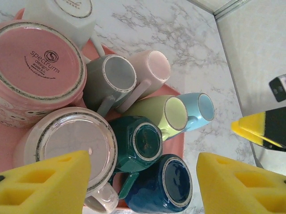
how much further forward from the jaw tips to the pink tray at [180, 143] 251 millimetres
how far forward must the claw go to be level with the lime green mug at [163, 113] 153 millimetres
From the wrist camera view, how far is the teal mug at [140, 143] from the fingertips? 113 millimetres
